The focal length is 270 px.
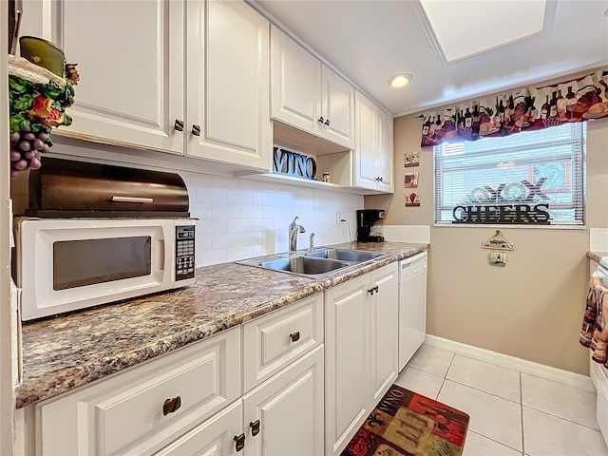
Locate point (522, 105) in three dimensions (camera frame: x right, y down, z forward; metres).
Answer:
(1.66, -0.92, 2.08)

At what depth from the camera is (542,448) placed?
1446mm

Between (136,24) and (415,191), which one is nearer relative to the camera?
(136,24)

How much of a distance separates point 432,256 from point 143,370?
250 centimetres

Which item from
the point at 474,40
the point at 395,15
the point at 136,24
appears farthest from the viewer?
the point at 474,40

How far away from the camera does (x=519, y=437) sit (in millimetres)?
1524

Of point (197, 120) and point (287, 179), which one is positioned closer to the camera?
point (197, 120)

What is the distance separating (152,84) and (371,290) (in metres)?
1.38

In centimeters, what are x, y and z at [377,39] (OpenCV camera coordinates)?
(42, -106, 155)

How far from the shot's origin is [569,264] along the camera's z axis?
78.2 inches

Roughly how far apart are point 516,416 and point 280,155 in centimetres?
222

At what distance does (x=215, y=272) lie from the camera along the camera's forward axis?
136 centimetres

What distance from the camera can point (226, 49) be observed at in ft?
3.88

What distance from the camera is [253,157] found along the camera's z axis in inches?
52.1

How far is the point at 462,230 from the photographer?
2.41 m

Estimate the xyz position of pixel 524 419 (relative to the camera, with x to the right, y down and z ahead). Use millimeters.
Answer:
(1333, 1155, 1657)

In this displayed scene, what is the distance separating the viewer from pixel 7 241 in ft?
1.04

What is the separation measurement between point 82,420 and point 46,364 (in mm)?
129

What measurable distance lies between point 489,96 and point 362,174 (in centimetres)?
124

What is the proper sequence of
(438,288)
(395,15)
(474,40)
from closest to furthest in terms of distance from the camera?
(395,15) → (474,40) → (438,288)

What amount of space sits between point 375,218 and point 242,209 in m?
1.47

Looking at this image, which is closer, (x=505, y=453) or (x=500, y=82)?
(x=505, y=453)

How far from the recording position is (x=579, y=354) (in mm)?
1972
